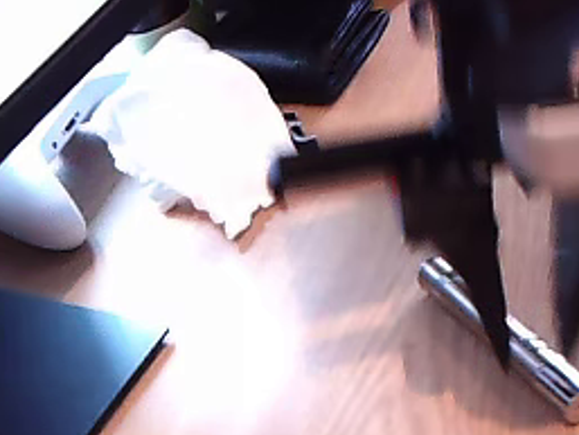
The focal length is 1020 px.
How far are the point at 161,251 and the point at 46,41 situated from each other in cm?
13.4

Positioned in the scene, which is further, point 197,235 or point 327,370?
point 197,235

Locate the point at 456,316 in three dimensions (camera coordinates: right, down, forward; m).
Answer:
(0.074, 0.043, 0.445)

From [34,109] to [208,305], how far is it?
125 mm

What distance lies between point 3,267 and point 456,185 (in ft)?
1.184

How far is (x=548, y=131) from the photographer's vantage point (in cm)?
24.0

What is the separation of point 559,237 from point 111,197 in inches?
12.72

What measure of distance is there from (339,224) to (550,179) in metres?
0.290

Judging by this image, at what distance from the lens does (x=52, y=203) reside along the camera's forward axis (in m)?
0.580

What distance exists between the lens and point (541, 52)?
0.861ft

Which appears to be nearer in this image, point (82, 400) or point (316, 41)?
point (82, 400)

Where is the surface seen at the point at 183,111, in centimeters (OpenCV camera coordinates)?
(-5.8, -5.7, 57.8)

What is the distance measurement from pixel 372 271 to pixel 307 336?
0.160ft

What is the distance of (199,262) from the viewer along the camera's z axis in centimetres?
54.9

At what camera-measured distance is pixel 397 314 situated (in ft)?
1.536

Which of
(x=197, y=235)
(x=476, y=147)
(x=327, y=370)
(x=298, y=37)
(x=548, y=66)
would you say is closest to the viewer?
(x=548, y=66)

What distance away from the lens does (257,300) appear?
51.0 cm

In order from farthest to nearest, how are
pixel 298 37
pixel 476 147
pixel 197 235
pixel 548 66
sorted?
pixel 298 37, pixel 197 235, pixel 476 147, pixel 548 66

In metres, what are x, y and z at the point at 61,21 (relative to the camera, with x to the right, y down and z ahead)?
(-0.103, -0.088, 0.491)

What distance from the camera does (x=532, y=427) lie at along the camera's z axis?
391 millimetres

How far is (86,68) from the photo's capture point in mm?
502

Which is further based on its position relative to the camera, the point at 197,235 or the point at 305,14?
the point at 305,14

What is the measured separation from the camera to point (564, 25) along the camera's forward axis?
0.912 feet
